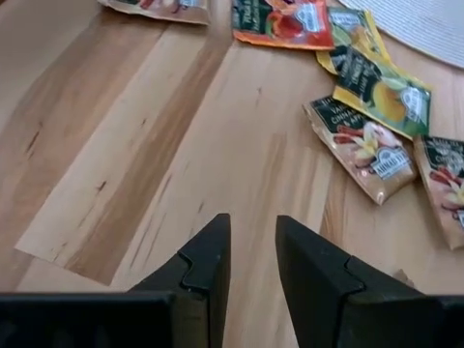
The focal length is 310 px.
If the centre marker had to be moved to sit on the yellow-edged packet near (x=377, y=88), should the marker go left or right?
right
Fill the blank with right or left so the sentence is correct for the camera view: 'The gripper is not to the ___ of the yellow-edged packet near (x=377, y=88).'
right
